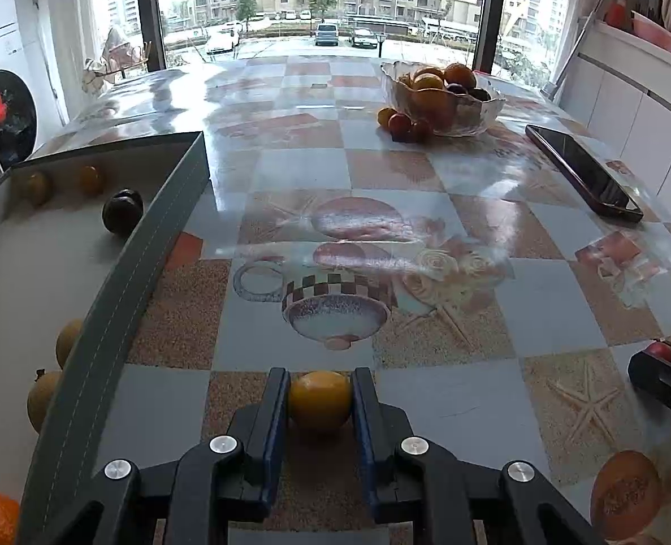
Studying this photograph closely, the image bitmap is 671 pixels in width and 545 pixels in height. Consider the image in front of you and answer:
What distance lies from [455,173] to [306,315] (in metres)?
0.17

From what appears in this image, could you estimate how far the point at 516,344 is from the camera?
5.67 inches

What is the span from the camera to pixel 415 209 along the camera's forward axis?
0.695 ft

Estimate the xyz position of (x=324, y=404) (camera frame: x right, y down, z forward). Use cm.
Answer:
(-0.3, 4.1, 10.4)

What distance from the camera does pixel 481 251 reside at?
0.614ft

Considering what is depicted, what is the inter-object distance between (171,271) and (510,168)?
275mm

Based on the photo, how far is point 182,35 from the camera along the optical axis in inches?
80.19

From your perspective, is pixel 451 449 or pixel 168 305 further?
pixel 168 305

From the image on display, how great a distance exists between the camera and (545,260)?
0.612 ft

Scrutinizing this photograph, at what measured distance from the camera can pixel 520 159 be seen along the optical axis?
11.27 inches

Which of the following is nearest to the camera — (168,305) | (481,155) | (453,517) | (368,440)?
(453,517)

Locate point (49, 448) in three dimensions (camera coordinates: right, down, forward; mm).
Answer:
(-87, 53, 70)

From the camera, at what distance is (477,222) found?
20.7 cm

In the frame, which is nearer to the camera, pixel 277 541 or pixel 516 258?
pixel 277 541

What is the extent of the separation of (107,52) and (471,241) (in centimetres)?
169.1

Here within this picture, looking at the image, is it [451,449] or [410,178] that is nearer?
[451,449]

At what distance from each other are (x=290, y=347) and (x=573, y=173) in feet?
0.99

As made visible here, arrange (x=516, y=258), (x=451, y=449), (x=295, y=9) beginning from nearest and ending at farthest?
(x=451, y=449) < (x=516, y=258) < (x=295, y=9)

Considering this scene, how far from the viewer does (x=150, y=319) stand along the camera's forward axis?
145 mm

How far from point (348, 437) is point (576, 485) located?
0.323ft

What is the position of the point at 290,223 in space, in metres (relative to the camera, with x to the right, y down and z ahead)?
(-0.025, -0.028, 0.196)

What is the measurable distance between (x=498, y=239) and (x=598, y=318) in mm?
79

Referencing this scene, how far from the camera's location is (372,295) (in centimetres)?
16.1
